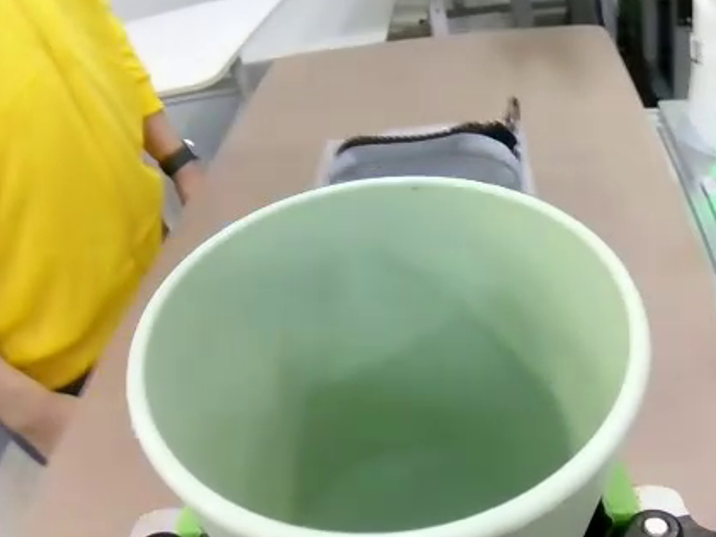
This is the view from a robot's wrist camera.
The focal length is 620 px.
Query: Please identify which of the surface at (625, 379) and the empty cup @ (392, 384) is nearest the camera.
Result: The surface at (625, 379).
Query: Is the surface at (694, 214) more distant from the camera than 470 millimetres? (yes/no)
Result: Yes.
Query: Which is the more distant of the surface at (524, 474) and the surface at (400, 102)?
Result: The surface at (400, 102).
